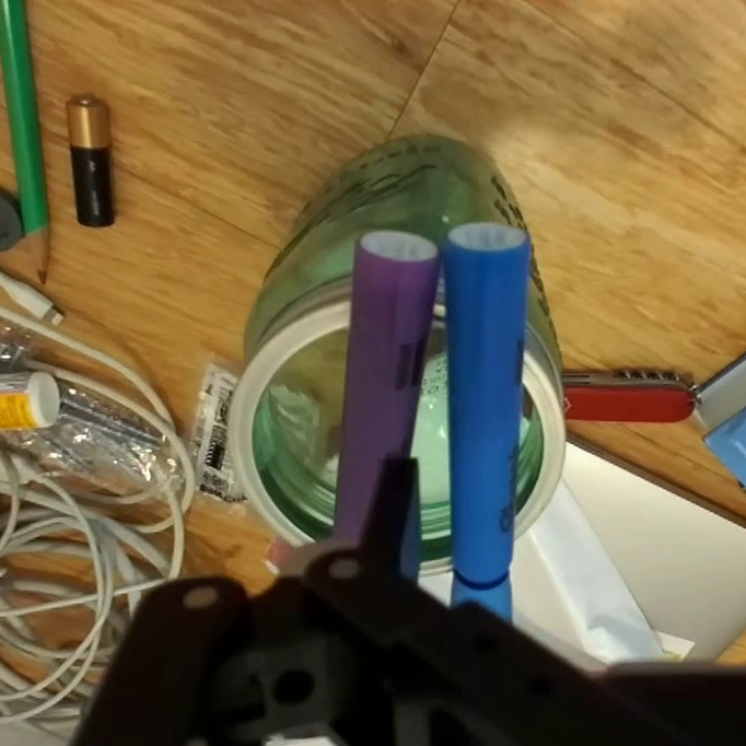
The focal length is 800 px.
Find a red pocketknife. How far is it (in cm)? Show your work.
Pixel: (629, 396)
Opposite edges: (630, 368), (630, 422)
Apparent span = 422 - 368 = 54 px
Actual span ~ 2.6 cm
Depth = focal length * actual span / apparent span = 800 * 2.6 / 54 = 38.5 cm
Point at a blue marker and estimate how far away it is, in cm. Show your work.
Pixel: (486, 404)
Opposite edges: (449, 420), (520, 422)
Apparent span = sqrt((520 - 449)**2 + (422 - 420)**2) = 71 px
Actual span ~ 1.6 cm
Depth = focal length * actual span / apparent span = 800 * 1.6 / 71 = 18.0 cm
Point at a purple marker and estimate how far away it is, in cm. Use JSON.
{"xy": [386, 372], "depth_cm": 17.3}
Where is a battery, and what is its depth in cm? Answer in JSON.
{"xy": [90, 164], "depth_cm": 31.5}
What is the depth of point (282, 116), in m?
0.321
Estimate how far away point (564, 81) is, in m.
0.318
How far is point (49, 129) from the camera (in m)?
0.322
